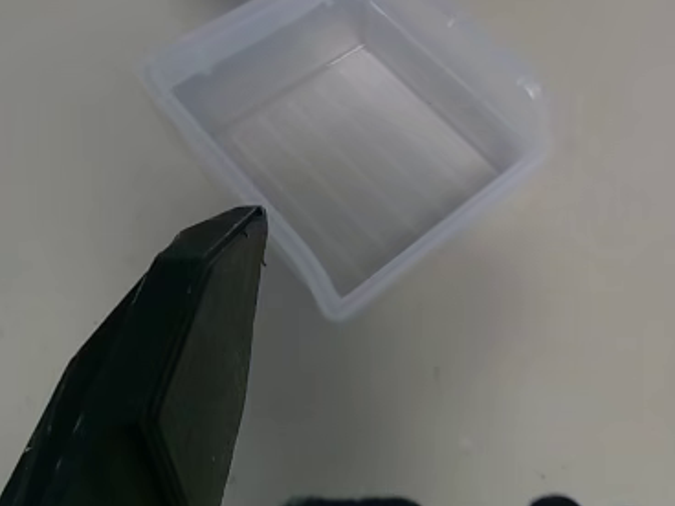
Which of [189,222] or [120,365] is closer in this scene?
[120,365]

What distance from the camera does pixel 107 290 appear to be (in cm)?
25.4

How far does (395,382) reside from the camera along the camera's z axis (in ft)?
0.771

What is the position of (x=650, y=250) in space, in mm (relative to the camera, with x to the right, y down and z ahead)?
(111, -1, 249)

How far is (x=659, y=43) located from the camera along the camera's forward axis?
0.947ft

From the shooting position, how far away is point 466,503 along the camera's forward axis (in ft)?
0.714

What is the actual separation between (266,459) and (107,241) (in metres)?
0.095

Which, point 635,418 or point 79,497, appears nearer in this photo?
point 79,497

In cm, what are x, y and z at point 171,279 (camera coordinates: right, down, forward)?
(-2.2, 0.3, 10.2)

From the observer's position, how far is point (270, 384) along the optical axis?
238 millimetres

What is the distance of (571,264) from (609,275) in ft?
0.045

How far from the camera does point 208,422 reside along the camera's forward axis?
98 mm

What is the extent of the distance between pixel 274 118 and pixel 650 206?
0.476 feet

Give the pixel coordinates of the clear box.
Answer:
[347, 127]

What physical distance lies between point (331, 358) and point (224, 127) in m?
0.098

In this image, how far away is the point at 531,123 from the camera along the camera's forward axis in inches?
10.51

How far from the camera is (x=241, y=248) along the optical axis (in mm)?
116
